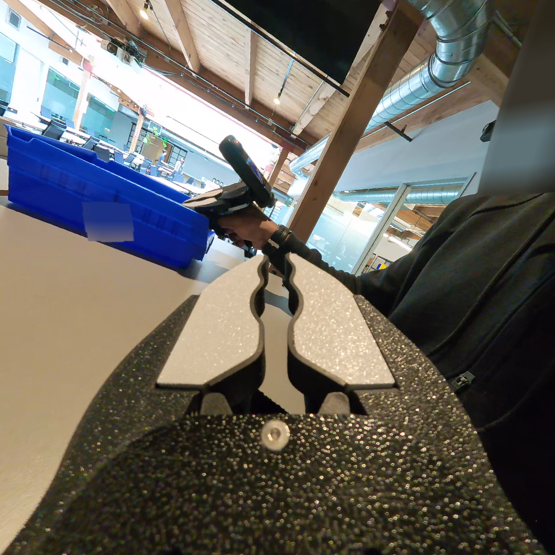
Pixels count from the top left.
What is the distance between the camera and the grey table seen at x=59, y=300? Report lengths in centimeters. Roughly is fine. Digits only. 22
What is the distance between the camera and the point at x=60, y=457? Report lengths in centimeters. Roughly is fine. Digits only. 12
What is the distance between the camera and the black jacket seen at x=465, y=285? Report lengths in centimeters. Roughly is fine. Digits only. 28
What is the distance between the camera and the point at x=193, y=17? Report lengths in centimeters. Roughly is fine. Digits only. 364
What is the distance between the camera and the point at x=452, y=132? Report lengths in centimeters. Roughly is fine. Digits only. 244
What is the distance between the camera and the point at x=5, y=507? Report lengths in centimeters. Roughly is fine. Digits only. 10
